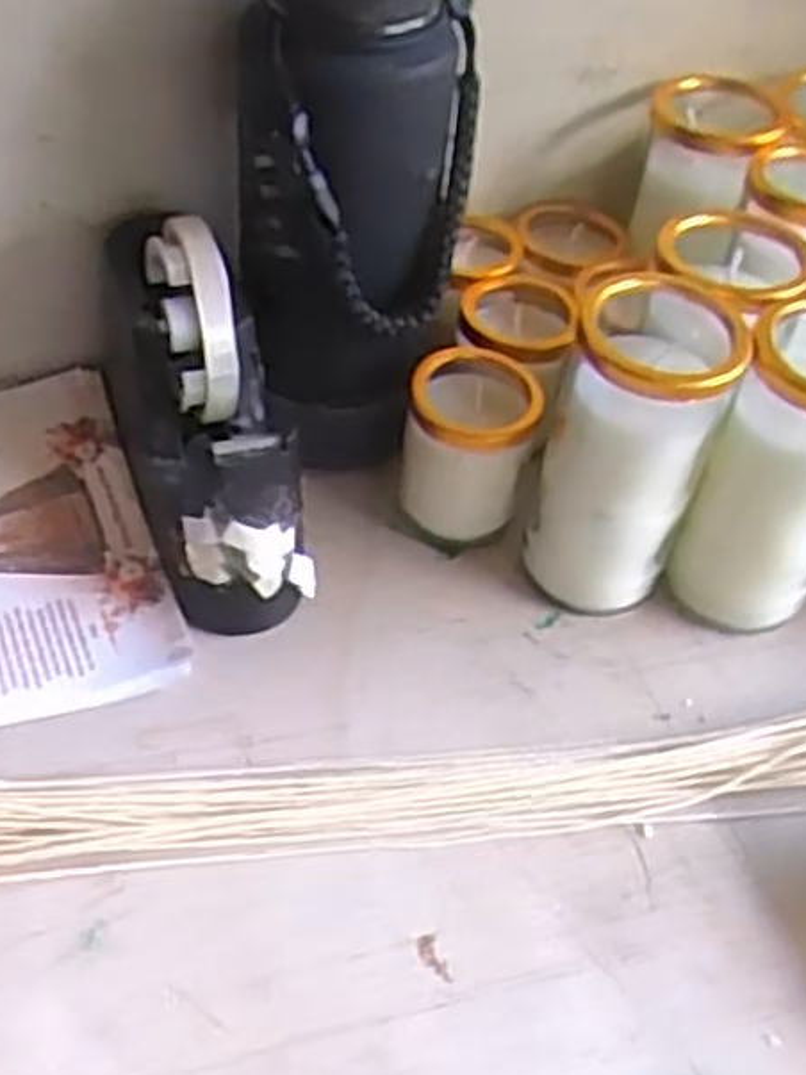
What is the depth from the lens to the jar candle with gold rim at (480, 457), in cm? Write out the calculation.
Opposite edges: (469, 345), (469, 544)
Real span parallel to the image plane ≈ 9.6 cm
Apparent span = 544 − 345 = 199 px
Focal length ≈ 1160 px
Distance from the camera = focal length × real span / apparent span = 1160 × 9.6 / 199 = 56.0 cm
